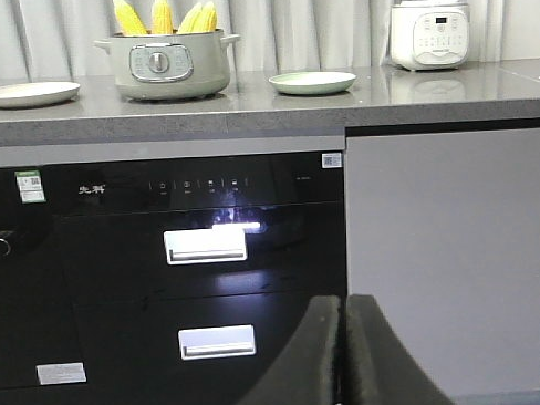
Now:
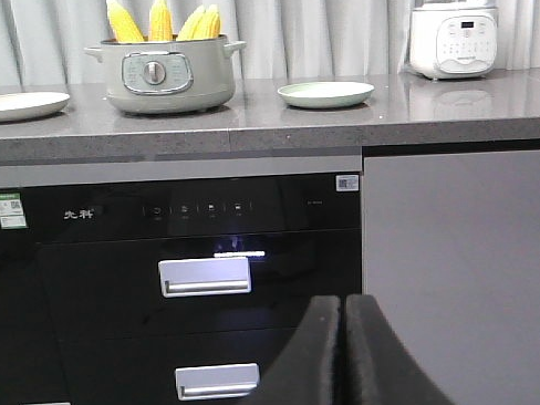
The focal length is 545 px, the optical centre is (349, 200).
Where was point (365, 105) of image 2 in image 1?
[348, 92]
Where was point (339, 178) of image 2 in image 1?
[324, 156]
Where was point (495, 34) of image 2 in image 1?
[466, 29]
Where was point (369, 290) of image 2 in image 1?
[352, 257]
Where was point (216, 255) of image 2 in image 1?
[215, 226]
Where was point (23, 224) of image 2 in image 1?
[42, 198]
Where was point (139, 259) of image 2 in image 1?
[146, 230]
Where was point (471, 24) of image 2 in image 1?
[445, 20]
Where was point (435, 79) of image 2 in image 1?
[413, 70]
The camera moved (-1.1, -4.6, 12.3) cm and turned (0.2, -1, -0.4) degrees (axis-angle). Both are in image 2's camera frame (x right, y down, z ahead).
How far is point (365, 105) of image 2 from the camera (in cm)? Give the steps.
Match in image 1: (348, 92)
Lens distortion: small
Without the rotation = (348, 92) rotated by (-0.2, 1, 0.4) degrees = (358, 94)
Shift in y = 94 - 105 = -11 px
Pixels from centre = 94 - 200 = -106 px
Depth = (focal length · move down - pixels from centre · move ahead) / shift = (545 · (-4.6) - (-106) · 12.3) / (-11) = (-2507 - (-1303.8)) / (-11) = -1203.2 / (-11) = 109.4 cm
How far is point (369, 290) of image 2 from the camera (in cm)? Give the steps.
Match in image 1: (352, 257)
Lens distortion: small
Without the rotation = (352, 257) rotated by (-0.2, 1, 0.4) degrees = (361, 259)
Shift in y = 259 - 290 = -31 px
Pixels from centre = 259 - 200 = 59 px
Depth = (focal length · move down - pixels from centre · move ahead) / shift = (545 · (-4.6) - 59 · 12.3) / (-31) = (-2507 - 725.7) / (-31) = -3232.7 / (-31) = 104.3 cm
